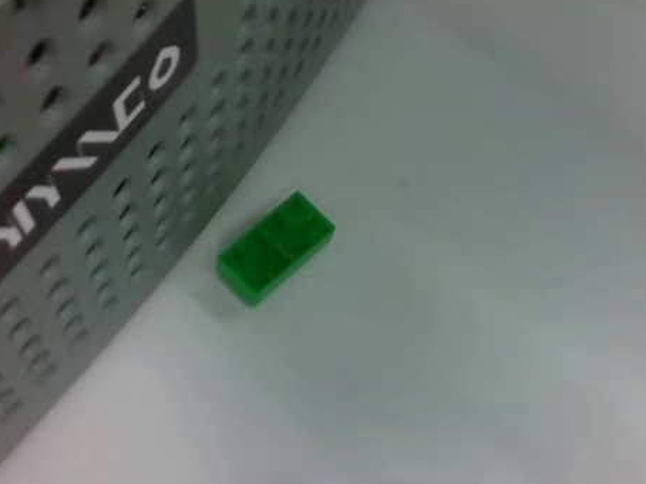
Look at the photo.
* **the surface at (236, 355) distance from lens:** 238mm
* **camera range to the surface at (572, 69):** 294mm
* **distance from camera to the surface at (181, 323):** 239mm
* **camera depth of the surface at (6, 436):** 195mm
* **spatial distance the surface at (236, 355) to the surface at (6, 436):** 65mm
